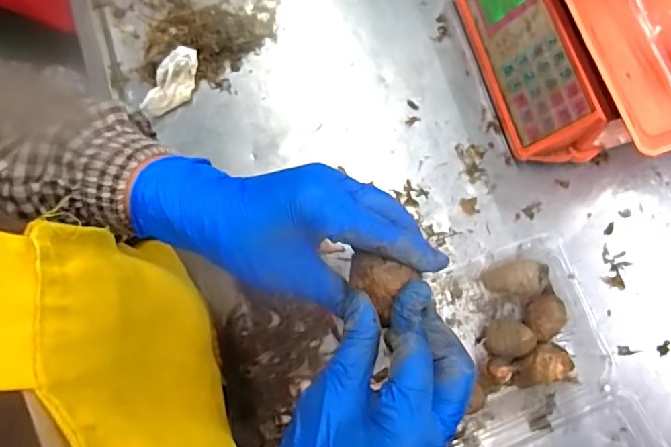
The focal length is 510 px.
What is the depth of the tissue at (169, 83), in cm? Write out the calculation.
Endpoints: (187, 46), (153, 120)
True span ≈ 8.0 cm
Span in pixels = √((187 − 153)² + (120 − 46)²) = 81 px
Distance = focal length × true span / span in pixels = 510 × 8.0 / 81 = 50.4 cm
